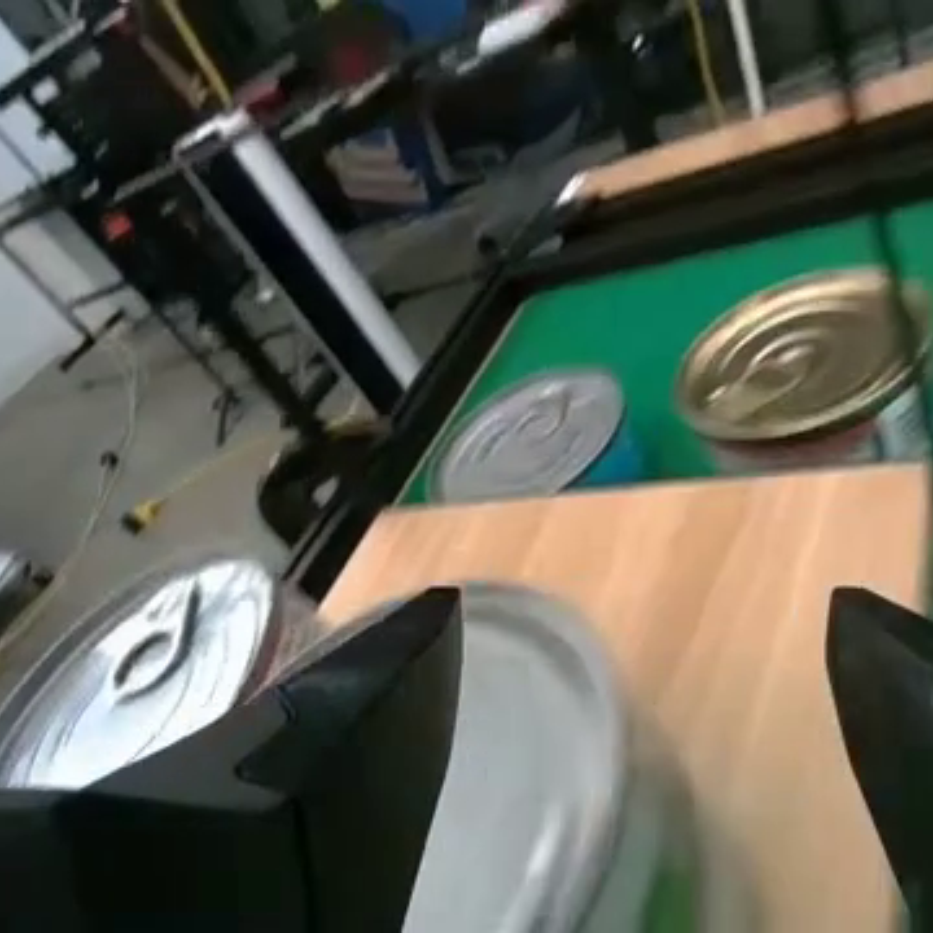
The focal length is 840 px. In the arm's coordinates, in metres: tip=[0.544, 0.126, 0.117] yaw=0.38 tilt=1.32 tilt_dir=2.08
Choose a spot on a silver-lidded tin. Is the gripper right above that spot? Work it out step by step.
Silver-lidded tin: at (529, 739)
Where the gripper would land: (824, 893)
Gap right in the image ~ -0.027 m
Gap up in the image ~ 0.000 m
Image right, in the arm's axes = (cos(yaw), sin(yaw)) = (cos(0.38), sin(0.38)) = (0.929, 0.371)
Image up, in the arm's axes = (-sin(yaw), cos(yaw)) = (-0.371, 0.929)
Move = gap right * image right + gap up * image up = -0.027 * (0.929, 0.371) + 0.000 * (-0.371, 0.929) = (-0.025, -0.010) m
New position = tip + move = (0.544, 0.126) + (-0.025, -0.010) = (0.519, 0.116) m
Distance to move = sqrt((-0.025)**2 + (-0.010)**2) = 0.027 m
Lined up (within 0.02 m)? 0.027 >= 0.02, so no
